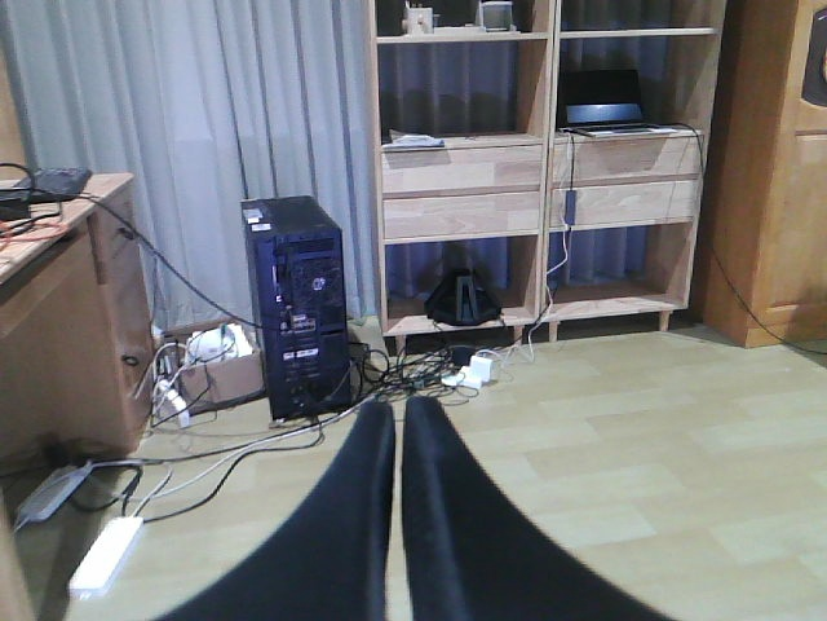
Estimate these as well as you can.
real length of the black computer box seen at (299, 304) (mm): 736
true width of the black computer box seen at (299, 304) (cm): 25.6
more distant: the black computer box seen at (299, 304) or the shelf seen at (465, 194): shelf
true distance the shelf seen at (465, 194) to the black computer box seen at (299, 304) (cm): 70.2
